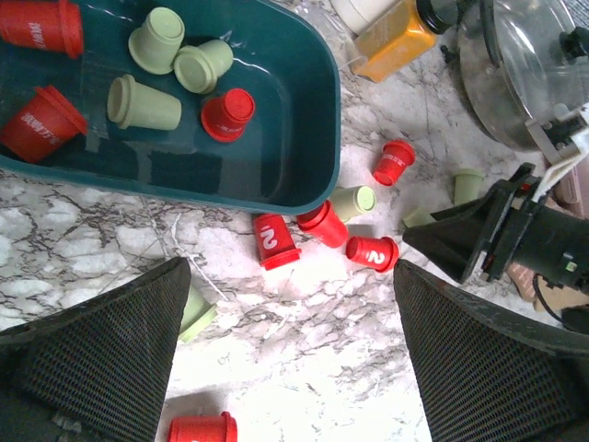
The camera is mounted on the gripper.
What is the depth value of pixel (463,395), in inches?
3.5

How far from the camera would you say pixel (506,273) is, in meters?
0.504

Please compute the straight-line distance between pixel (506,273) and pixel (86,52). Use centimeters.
54.8

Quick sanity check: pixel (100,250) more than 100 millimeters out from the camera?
Yes.

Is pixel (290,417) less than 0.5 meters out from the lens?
Yes.

